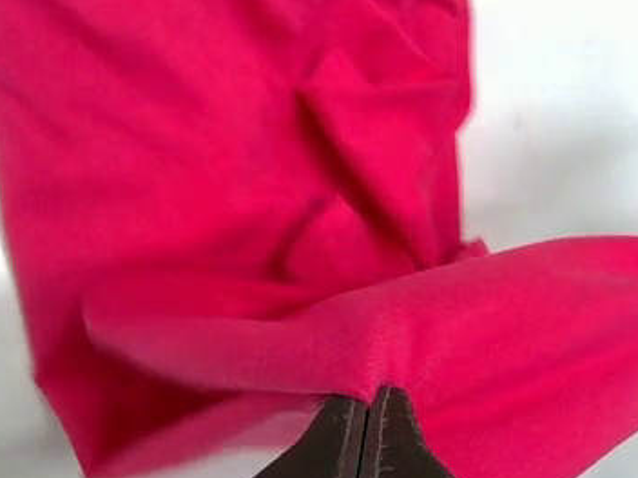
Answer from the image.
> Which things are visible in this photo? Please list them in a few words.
Red cloth, black gripper tips, white surface
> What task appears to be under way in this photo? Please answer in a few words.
Lifting or folding a cloth
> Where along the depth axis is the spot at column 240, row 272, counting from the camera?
29.0 cm
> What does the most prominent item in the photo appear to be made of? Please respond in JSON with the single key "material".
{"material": "fabric"}
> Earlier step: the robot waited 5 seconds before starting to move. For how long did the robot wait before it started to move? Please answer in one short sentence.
The robot waited for 5 seconds.
